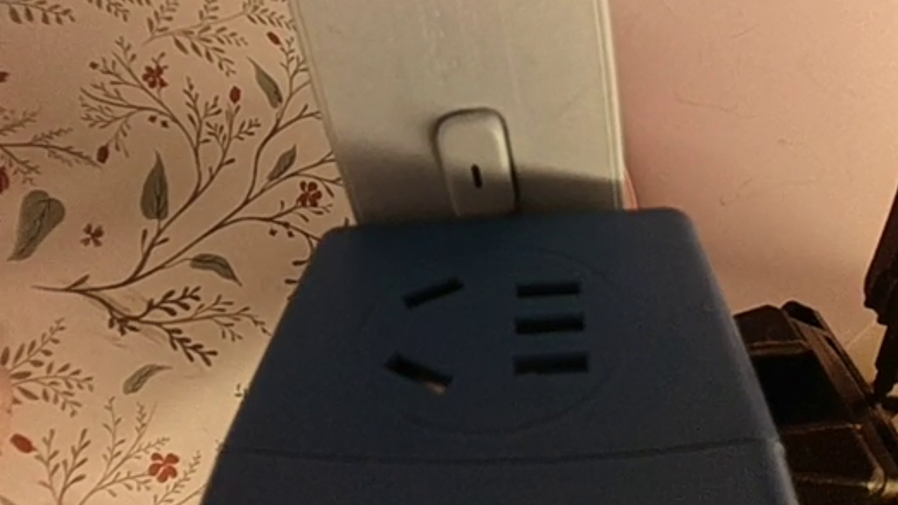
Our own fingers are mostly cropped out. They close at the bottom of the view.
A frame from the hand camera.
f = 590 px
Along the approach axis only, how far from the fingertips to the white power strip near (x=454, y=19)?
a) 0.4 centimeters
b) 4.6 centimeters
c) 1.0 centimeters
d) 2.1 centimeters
d
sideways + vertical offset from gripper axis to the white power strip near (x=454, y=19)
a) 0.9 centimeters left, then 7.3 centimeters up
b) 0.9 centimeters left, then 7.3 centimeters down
a
